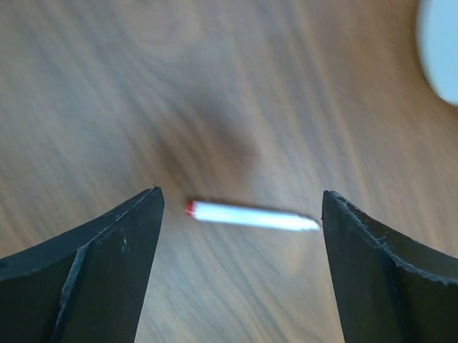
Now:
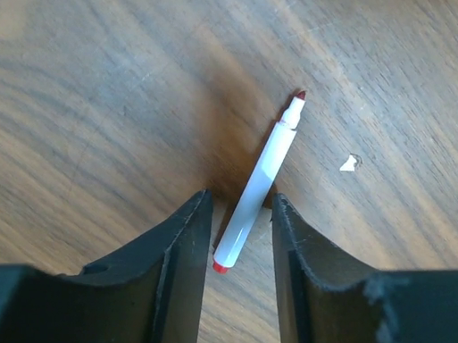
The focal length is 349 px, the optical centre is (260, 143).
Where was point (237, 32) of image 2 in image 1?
[303, 108]
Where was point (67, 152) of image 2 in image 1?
[169, 146]
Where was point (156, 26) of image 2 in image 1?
[258, 88]
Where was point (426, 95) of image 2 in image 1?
[394, 178]
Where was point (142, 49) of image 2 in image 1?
[245, 98]
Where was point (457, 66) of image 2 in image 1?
[414, 166]
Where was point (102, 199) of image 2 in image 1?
[177, 186]
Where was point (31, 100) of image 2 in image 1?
[161, 105]
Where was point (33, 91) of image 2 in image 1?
[165, 100]
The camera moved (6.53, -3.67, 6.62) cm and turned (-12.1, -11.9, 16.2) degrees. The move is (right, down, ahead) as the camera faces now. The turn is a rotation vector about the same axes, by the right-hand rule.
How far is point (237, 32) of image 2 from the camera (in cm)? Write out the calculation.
Same point in image 1: (303, 108)
Lens distortion: small
With the camera's turn undone = (303, 108) rotated by (12.1, 11.9, -16.2) degrees = (359, 5)
Shift in x = 359 - 237 = 122 px
Pixels from centre = 359 - 260 = 99 px
Depth = (focal length × move right - pixels from centre × move ahead) / shift = (349 × 6.53 - 99 × 6.62) / 122 = (2278.97 - 655.38) / 122 = 1623.59 / 122 = 13.3 cm
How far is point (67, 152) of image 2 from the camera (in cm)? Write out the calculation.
Same point in image 1: (169, 146)
Lens distortion: small
With the camera's turn undone = (169, 146) rotated by (12.1, 11.9, -16.2) degrees = (236, 88)
Shift in x = 236 - 67 = 169 px
Pixels from centre = 236 - 260 = -24 px
Depth = (focal length × move right - pixels from centre × move ahead) / shift = (349 × 6.53 - (-24) × 6.62) / 169 = (2278.97 - (-158.88)) / 169 = 2437.85 / 169 = 14.4 cm
